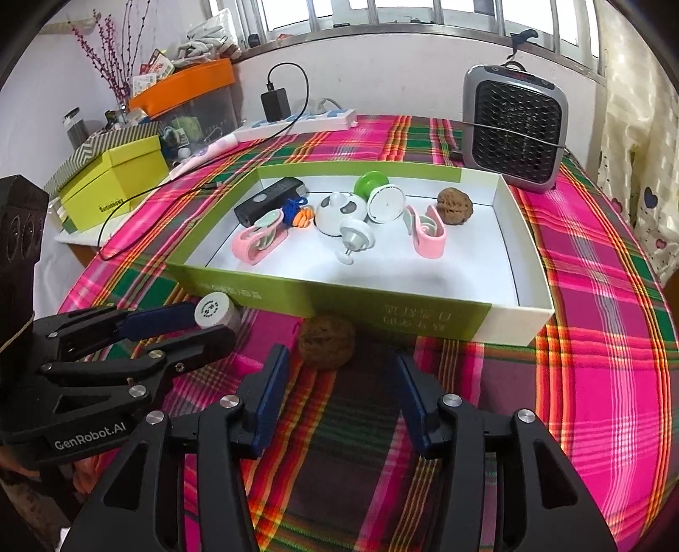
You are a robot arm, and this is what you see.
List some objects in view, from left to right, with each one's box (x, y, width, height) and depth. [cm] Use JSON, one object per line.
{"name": "green and white box", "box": [168, 161, 386, 185], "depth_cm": 15.2}
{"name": "pink clip", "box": [232, 209, 56, 56], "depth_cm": 18.6}
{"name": "white power strip", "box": [233, 109, 125, 34], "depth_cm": 38.4}
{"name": "black plastic device", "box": [234, 177, 72, 51], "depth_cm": 21.6}
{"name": "black power adapter", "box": [261, 81, 30, 42], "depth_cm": 40.1}
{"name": "brown walnut", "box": [298, 315, 57, 55], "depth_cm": 12.3}
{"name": "white suction cup hook", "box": [336, 219, 39, 46], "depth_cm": 17.4}
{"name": "pink clip", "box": [403, 206, 44, 53], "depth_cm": 17.5}
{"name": "brown walnut", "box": [436, 187, 37, 38], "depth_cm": 17.5}

